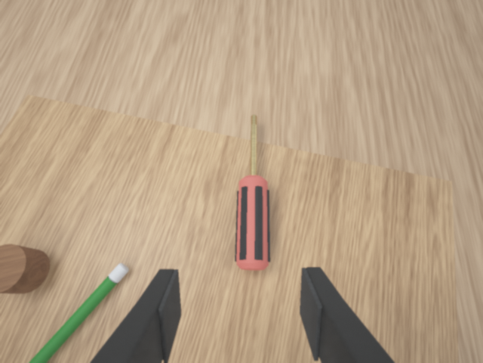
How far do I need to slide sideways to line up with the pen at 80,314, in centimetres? Best guess: 10.6 cm left.
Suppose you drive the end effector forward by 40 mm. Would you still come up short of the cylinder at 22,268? yes
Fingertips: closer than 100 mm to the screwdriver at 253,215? yes
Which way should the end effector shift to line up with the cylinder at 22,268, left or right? For the cylinder at 22,268, it's left.
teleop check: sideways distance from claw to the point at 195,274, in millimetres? 32 mm left or so.
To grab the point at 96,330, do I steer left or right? For the point at 96,330, it's left.
